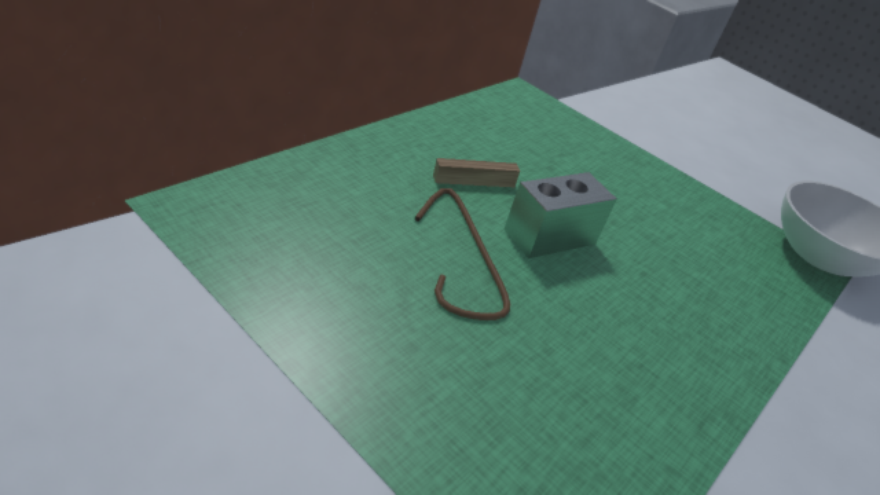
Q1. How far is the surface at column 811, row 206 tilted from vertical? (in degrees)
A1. 30 deg

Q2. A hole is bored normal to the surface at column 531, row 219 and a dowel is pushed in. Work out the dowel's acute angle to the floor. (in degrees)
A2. 0 deg

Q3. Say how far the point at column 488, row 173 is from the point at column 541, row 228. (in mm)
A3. 92 mm

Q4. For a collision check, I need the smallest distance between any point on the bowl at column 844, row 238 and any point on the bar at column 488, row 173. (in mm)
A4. 223 mm

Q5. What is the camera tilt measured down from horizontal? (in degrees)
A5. 39 deg

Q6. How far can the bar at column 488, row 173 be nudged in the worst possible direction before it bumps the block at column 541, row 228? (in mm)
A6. 47 mm

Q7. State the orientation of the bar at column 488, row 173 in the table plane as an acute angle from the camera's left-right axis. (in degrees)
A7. 11 deg

